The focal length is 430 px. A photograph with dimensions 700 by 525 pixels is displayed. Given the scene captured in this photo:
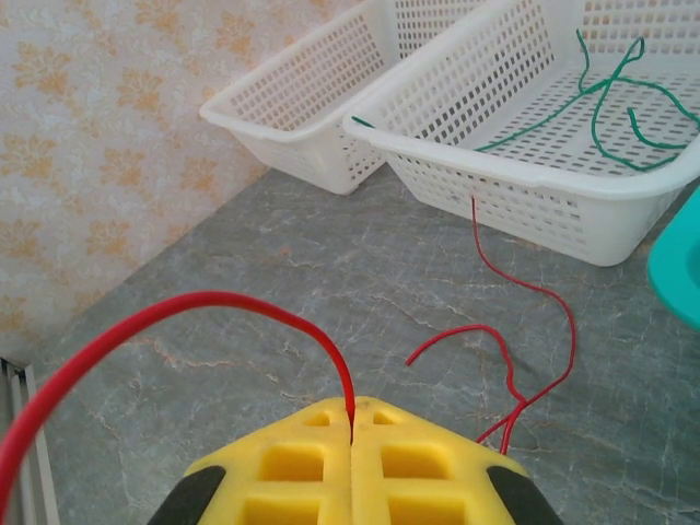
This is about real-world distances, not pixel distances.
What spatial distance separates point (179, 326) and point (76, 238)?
21.3 centimetres

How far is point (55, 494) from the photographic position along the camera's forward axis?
327mm

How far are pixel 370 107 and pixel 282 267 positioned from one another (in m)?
0.173

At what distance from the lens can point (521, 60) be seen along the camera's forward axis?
46.6 centimetres

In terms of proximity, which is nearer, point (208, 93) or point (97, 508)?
point (97, 508)

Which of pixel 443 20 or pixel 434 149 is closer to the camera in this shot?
pixel 434 149

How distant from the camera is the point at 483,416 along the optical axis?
25.7 centimetres

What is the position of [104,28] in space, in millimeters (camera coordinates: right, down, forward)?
(-274, -252, 463)

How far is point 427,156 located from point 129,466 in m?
0.316

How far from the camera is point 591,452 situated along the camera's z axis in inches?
8.82

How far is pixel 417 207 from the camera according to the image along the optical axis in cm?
41.9

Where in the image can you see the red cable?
(235,301)

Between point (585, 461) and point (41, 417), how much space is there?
0.819ft

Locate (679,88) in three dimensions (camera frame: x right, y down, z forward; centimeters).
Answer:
(30.6, -16.1, 39.9)

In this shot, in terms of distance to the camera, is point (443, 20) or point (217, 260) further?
point (443, 20)

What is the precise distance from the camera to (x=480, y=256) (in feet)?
1.136

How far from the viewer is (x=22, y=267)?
1.609ft

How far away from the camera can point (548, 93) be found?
1.539ft
